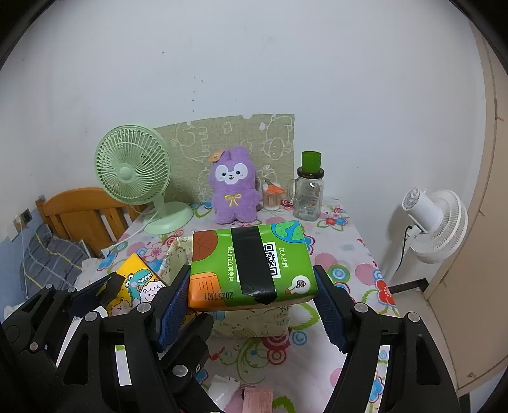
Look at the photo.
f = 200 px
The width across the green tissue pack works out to 6.8 cm.
